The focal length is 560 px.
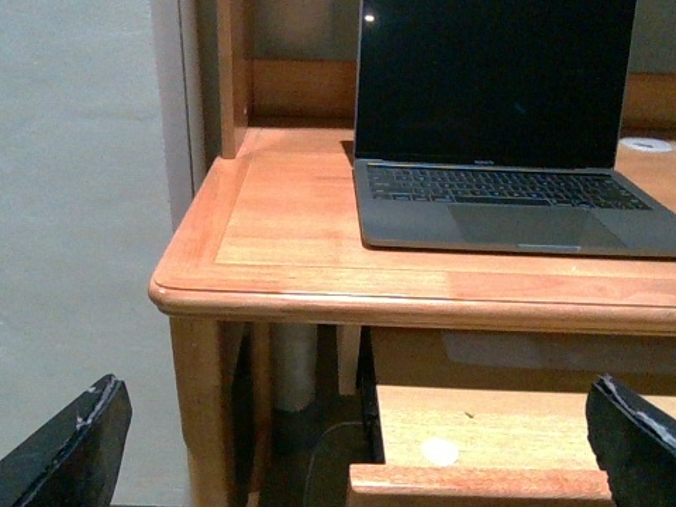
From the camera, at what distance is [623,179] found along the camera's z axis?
2.004ft

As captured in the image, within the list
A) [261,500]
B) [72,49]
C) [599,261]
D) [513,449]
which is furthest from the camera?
[261,500]

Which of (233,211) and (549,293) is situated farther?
(233,211)

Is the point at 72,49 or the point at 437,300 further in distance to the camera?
the point at 72,49

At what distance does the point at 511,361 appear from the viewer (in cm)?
42.4

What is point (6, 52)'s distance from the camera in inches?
23.07

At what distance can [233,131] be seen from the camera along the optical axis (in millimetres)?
638

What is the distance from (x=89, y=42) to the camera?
0.588 metres

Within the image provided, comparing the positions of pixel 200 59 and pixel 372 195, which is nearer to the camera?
pixel 372 195

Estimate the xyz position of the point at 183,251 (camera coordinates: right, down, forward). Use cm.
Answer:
(-12.1, -0.1, 43.6)

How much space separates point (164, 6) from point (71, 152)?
195 millimetres

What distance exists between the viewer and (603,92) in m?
0.633

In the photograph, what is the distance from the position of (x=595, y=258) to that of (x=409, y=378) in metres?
0.184

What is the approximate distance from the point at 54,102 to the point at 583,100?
582 millimetres

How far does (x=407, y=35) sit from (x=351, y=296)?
13.77 inches

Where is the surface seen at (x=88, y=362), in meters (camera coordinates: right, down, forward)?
(-0.356, 0.155, 0.776)

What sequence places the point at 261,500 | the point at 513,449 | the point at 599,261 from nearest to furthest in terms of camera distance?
the point at 513,449 → the point at 599,261 → the point at 261,500

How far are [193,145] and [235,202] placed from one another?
0.228 metres

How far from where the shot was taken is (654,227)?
502 millimetres

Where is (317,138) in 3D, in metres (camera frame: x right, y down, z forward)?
(-0.026, -0.143, 0.714)

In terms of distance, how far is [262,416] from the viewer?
989 millimetres

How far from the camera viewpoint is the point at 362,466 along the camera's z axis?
0.314 m

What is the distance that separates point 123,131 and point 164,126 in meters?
0.047
